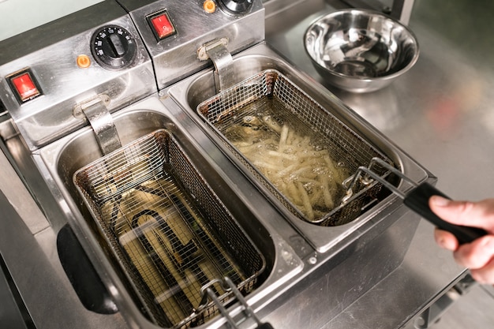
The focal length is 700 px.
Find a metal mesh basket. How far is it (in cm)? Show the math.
Position in the image: (292, 147)
Edges: (222, 91), (363, 205)
Size in the image = √((363 - 222)² + (205 - 91)²) = 181 px
True size ≈ 22.6 cm
Distance = focal length × true size / size in the image = 700 × 22.6 / 181 = 87.4 cm
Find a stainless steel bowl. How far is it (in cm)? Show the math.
Position in the image: (360, 49)
Edges: (304, 43), (417, 54)
Size in the image = √((417 - 304)² + (54 - 43)²) = 114 px
True size ≈ 16.3 cm
Distance = focal length × true size / size in the image = 700 × 16.3 / 114 = 100.1 cm
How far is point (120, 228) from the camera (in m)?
0.85
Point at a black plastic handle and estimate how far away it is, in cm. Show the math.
Position in the image: (428, 214)
Edges: (410, 192), (474, 239)
Size in the image = √((474 - 410)² + (239 - 192)²) = 79 px
True size ≈ 7.4 cm
Distance = focal length × true size / size in the image = 700 × 7.4 / 79 = 65.6 cm
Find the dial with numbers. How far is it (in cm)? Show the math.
Position in the image: (114, 47)
Edges: (92, 35), (133, 59)
Size in the image = √((133 - 92)² + (59 - 35)²) = 48 px
True size ≈ 5.4 cm
Distance = focal length × true size / size in the image = 700 × 5.4 / 48 = 78.8 cm
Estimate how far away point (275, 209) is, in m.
0.76
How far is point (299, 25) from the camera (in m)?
1.06
